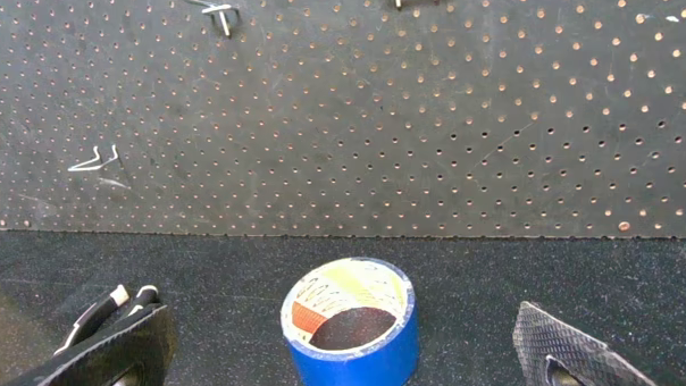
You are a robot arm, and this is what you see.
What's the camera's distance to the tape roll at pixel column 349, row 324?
About 29.6 centimetres
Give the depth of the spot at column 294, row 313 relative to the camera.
About 26.3 centimetres
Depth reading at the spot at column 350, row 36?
About 31.3 centimetres
